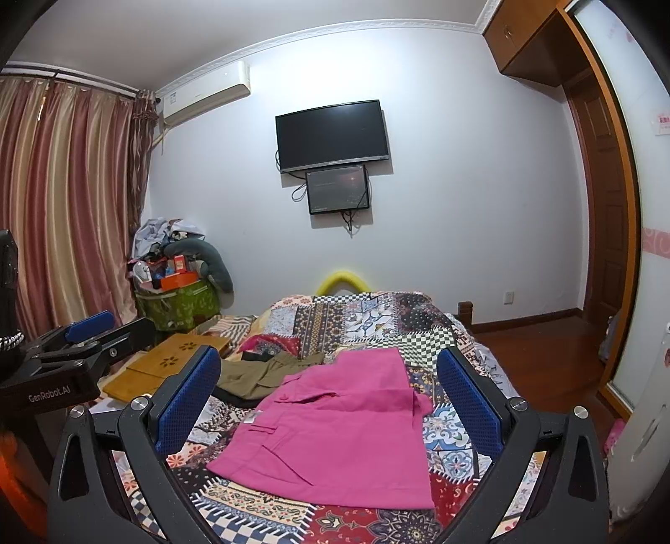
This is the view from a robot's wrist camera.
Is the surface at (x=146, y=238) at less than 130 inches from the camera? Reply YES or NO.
YES
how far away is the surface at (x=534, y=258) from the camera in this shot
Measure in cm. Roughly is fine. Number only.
150
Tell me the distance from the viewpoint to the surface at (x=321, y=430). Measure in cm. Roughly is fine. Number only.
37
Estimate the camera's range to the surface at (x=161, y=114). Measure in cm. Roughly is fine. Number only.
172
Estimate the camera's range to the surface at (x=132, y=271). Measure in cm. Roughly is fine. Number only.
163
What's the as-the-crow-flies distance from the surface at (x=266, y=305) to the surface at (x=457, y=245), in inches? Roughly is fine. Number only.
57
